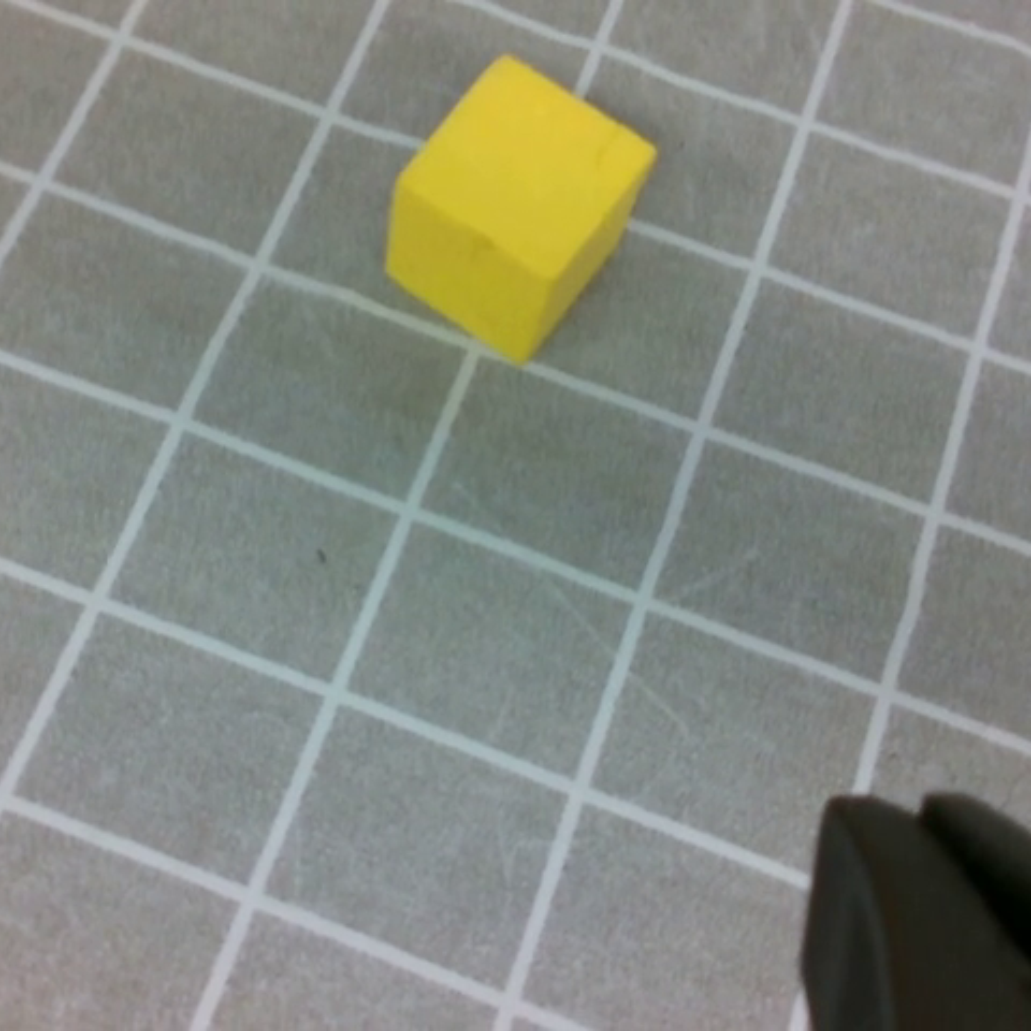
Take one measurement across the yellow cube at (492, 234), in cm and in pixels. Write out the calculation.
Actual span ≈ 4.9 cm
Endpoints: (439, 315), (582, 100)
Span in pixels = √((582 − 439)² + (315 − 100)²) = 258 px
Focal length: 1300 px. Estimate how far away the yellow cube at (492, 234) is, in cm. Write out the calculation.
Depth = focal length × actual span ÷ span in pixels = 1300 × 4.9 ÷ 258 = 24.7 cm
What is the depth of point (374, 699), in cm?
24.4
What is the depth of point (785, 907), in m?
0.24
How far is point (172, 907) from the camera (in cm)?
23.0
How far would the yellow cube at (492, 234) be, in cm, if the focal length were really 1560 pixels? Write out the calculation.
Depth = focal length × actual span ÷ span in pixels = 1560 × 4.9 ÷ 258 = 29.6 cm
